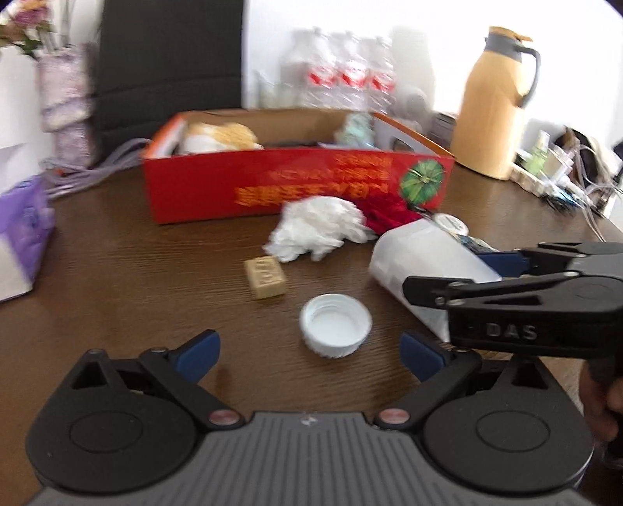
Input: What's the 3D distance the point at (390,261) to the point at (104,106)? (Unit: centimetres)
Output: 50.4 cm
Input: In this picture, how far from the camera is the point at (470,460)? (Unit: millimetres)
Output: 41 mm
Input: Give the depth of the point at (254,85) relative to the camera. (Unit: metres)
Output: 0.493 m
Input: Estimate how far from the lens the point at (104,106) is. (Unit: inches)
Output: 13.3 in
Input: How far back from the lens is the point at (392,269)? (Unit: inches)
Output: 7.3 in
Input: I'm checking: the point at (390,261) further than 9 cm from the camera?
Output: Yes
